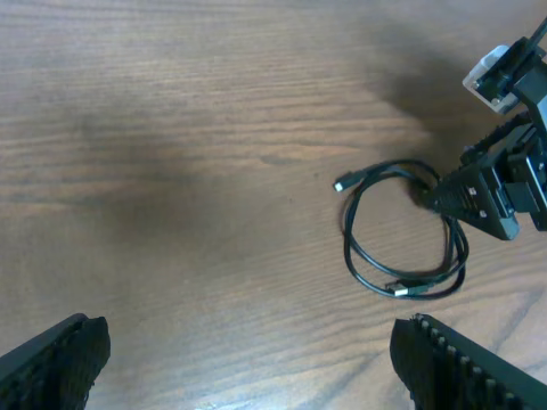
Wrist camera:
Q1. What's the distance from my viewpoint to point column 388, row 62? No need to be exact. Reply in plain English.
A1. Around 17in.

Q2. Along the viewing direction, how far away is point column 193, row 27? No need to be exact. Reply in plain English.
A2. 15in.

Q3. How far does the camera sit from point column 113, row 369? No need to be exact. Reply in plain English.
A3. Looks like 10in.

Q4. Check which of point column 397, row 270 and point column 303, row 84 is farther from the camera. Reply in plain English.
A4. point column 303, row 84

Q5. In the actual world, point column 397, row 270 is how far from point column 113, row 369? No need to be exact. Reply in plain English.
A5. About 10in apart.

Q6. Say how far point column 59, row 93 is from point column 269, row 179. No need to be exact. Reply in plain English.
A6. About 8in.

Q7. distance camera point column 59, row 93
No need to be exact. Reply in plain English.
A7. Its depth is about 13in.

